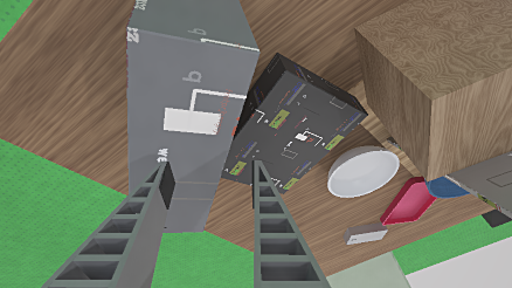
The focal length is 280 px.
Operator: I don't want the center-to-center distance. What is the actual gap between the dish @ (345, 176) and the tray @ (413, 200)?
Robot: around 7.6 cm
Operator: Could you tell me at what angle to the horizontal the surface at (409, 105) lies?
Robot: around 90 degrees
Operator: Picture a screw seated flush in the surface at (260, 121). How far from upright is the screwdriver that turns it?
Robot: around 0 degrees
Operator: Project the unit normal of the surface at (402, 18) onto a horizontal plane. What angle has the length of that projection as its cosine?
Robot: around 0 degrees
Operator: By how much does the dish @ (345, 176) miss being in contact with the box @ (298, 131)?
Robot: around 4.3 cm
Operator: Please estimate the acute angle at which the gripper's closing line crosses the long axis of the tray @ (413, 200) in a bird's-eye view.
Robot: around 85 degrees
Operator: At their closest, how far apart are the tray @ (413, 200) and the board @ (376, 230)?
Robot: around 1.5 cm
